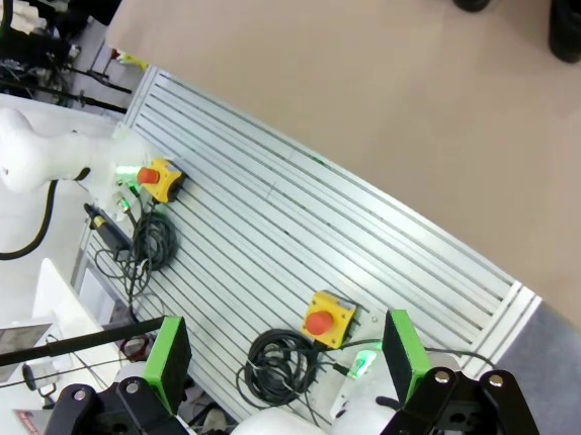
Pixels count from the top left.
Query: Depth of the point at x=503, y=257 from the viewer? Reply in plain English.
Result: 41.9 centimeters.
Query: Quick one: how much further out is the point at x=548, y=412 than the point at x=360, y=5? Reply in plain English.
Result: Close to 54.8 centimeters.
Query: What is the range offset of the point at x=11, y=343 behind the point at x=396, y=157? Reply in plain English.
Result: The point at x=11, y=343 sits 19.0 centimeters further back.
